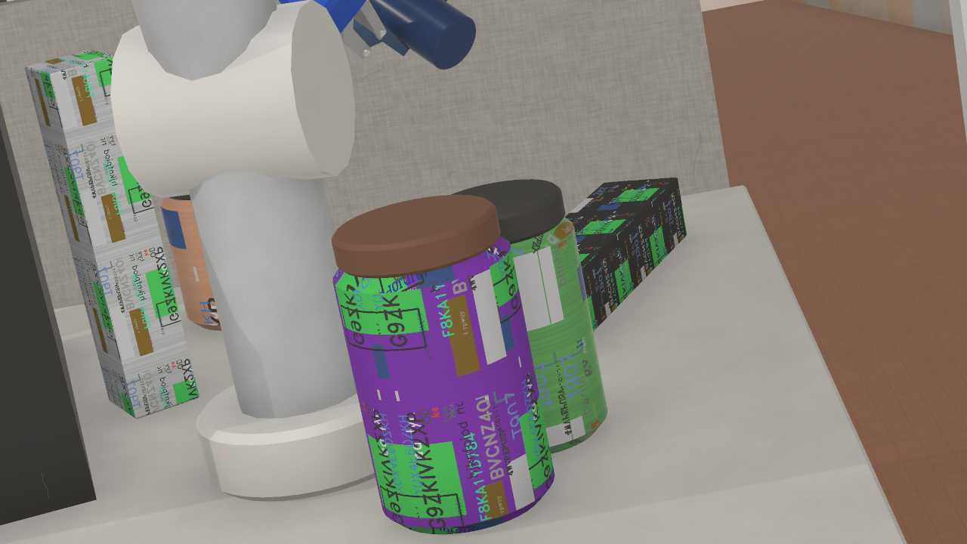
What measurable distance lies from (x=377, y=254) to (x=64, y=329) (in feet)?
1.71

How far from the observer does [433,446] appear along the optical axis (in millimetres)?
924

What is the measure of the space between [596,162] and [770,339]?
630 millimetres

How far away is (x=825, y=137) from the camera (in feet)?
13.80

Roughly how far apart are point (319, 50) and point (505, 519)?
0.776 feet

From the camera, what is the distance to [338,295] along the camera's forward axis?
36.61 inches

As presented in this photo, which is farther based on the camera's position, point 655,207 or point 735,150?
point 735,150

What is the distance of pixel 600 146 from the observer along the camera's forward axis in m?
1.72

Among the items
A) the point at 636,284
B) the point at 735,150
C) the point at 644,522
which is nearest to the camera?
the point at 644,522

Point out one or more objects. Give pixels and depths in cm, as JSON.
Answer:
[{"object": "jar", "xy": [442, 363], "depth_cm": 91.3}]

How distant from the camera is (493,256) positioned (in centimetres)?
92.1

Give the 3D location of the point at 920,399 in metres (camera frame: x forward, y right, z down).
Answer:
(2.828, 0.578, 0.168)

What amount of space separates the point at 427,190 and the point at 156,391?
1.910 feet

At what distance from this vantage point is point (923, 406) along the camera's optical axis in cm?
280.3

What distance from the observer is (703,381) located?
106.5 cm

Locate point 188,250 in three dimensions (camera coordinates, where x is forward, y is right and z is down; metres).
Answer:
(1.288, -0.178, -0.013)

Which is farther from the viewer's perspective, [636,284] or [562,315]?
[636,284]

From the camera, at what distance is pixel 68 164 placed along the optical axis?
1.14 m
